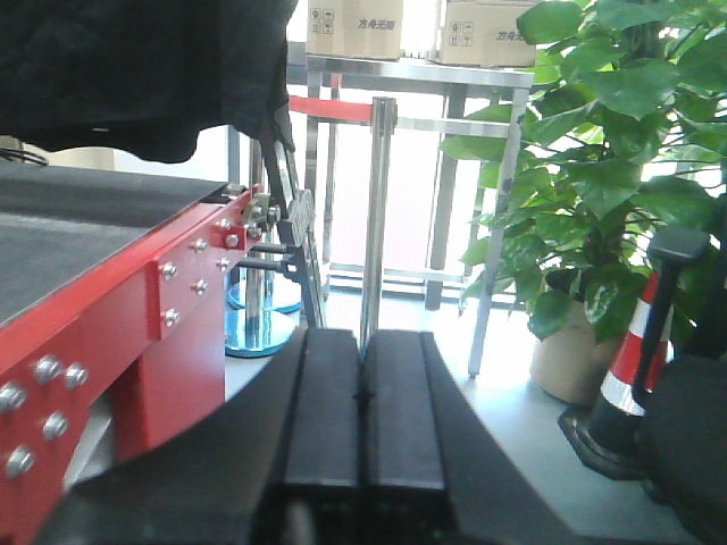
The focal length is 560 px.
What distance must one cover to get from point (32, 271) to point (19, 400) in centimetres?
14.7

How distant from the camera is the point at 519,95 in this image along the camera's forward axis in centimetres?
148.8

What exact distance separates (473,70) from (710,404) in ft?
3.185

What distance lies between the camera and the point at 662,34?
1.467 m

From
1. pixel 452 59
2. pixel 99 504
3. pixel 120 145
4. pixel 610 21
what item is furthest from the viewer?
pixel 452 59

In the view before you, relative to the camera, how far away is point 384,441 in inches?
3.16

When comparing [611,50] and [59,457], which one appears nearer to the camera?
[59,457]

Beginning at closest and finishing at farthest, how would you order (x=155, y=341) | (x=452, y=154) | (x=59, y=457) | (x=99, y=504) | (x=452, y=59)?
(x=99, y=504) < (x=59, y=457) < (x=155, y=341) < (x=452, y=59) < (x=452, y=154)

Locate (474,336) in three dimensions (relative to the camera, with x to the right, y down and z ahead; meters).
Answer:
(0.384, 0.287, 1.753)

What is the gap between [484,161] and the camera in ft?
5.539

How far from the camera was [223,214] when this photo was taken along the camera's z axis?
2.359 feet

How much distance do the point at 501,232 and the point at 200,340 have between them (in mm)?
1019

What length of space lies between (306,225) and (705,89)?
919mm

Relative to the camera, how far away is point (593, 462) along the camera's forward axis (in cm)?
142.4

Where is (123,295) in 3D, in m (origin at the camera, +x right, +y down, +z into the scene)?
(-0.197, 0.044, 0.483)

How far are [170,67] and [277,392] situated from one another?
0.597 metres

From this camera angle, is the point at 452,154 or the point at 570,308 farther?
the point at 452,154

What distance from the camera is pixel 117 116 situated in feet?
2.071

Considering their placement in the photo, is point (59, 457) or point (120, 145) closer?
point (59, 457)

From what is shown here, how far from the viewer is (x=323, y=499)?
7.2 cm

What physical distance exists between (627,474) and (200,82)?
135.5cm

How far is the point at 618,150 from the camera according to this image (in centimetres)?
128.8

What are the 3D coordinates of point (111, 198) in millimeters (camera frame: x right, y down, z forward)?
(-305, -60, 713)
